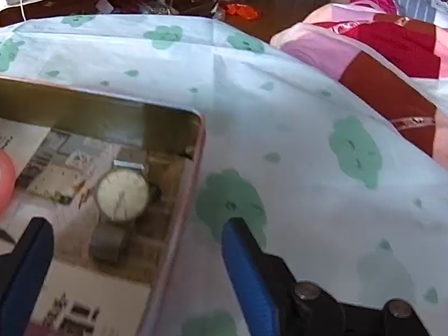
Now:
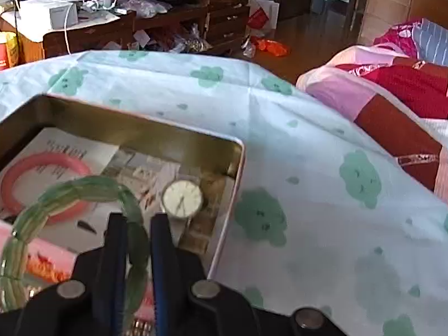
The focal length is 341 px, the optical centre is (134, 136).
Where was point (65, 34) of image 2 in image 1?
[21, 9]
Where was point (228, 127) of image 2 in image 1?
[188, 94]
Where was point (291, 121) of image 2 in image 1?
[265, 83]
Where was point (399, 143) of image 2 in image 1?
[391, 105]
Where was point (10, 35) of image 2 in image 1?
out of view
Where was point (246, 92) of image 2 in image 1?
[210, 52]
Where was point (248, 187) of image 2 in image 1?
[214, 170]
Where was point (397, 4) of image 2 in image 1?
out of view
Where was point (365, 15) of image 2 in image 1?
out of view
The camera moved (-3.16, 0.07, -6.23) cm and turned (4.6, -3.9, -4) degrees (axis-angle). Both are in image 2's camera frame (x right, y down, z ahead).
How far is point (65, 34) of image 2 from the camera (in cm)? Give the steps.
Same point in image 1: (21, 9)
Lens distortion: too large to triangulate
Depth by eye: about 118.9 cm
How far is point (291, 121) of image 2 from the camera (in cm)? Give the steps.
Same point in image 1: (265, 83)
Lens distortion: too large to triangulate
Depth by eye: about 35.2 cm
